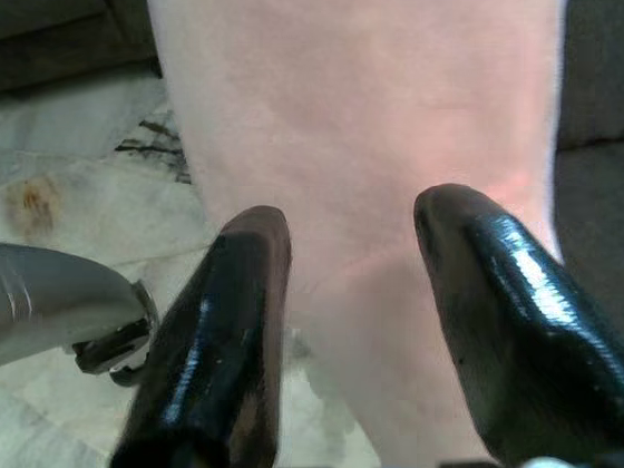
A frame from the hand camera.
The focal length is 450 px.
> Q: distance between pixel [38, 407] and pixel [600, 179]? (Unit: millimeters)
1082 millimeters
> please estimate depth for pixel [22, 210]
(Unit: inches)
45.4 inches
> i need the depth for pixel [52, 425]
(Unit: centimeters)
91.1 centimeters
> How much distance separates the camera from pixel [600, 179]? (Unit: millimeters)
403 millimeters
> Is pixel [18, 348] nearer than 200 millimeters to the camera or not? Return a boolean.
false
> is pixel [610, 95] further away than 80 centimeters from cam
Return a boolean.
false
